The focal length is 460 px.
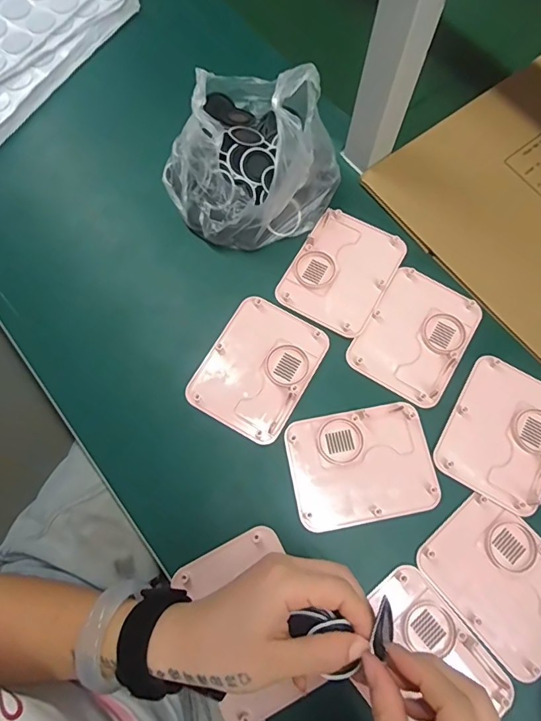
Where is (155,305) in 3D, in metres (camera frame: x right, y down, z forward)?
(-0.118, -0.056, 0.472)

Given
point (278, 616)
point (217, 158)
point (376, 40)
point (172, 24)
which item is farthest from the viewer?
point (172, 24)

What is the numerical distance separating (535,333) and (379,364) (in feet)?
0.541

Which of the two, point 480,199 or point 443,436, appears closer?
point 443,436

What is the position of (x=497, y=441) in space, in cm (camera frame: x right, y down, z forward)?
(20.7, 7.4, 41.9)

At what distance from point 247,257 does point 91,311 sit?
0.170 metres

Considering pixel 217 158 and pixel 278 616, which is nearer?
pixel 278 616

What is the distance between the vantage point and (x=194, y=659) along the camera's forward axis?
0.881 feet

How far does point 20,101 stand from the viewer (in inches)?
20.75

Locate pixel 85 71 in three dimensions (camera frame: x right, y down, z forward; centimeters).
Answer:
(-22.2, -34.7, 55.1)

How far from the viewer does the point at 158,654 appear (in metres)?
0.277

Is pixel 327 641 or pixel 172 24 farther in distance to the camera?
pixel 172 24

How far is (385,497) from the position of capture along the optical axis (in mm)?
403

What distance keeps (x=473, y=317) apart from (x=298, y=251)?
0.188 metres

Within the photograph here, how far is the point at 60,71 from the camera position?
1.788 ft

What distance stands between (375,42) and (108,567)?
561 mm

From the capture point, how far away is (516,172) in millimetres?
509

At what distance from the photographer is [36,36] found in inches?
21.71

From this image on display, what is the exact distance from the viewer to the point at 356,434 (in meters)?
0.420

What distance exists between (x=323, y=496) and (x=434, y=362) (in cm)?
16.7

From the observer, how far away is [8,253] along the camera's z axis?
0.485 meters

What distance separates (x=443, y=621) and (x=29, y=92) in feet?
2.265

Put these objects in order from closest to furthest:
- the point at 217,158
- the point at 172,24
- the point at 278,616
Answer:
the point at 278,616, the point at 217,158, the point at 172,24
